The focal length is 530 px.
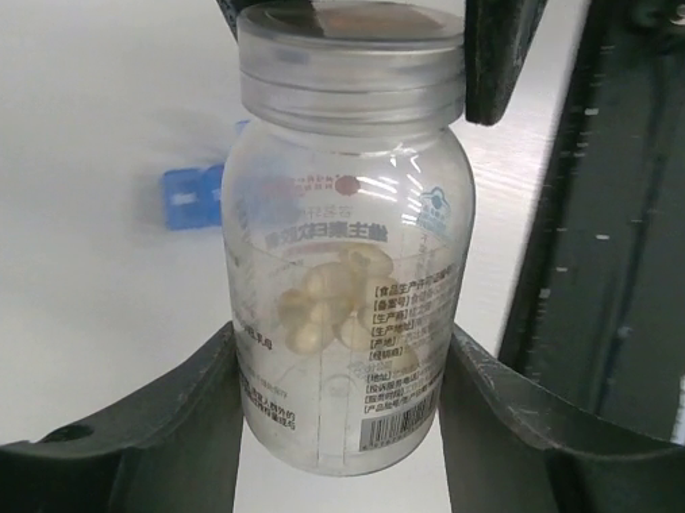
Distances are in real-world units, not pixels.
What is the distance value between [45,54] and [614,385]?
462 mm

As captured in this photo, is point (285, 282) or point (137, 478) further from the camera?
point (285, 282)

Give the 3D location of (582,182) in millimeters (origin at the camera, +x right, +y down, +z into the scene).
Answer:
(173, -53, 376)

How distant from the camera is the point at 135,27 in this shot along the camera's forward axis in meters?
0.371

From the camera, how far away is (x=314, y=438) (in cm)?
11.8

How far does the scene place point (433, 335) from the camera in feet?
0.366

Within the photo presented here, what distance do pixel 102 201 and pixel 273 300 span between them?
310 millimetres

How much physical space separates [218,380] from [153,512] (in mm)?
36

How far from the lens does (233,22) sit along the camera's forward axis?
10.2 cm

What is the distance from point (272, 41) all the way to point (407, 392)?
0.075m

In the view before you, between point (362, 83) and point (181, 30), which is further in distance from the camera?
point (181, 30)

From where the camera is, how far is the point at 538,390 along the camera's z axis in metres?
0.091

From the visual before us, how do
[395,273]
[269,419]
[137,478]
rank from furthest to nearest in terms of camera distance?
[269,419]
[395,273]
[137,478]

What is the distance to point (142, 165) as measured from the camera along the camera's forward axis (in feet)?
1.211

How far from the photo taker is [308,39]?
8.0cm

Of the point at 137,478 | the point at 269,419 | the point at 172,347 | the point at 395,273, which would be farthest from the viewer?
the point at 172,347

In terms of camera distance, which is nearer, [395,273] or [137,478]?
[137,478]

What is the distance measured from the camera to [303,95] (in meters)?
0.084

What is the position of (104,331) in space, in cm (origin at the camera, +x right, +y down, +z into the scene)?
(-16.5, 5.2, 36.6)

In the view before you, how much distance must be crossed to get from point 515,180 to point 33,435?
38.3 centimetres

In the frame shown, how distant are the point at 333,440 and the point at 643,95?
0.375 meters

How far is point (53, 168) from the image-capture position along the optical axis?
367 millimetres

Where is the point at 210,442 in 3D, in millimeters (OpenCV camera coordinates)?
(-26, 36, 102)
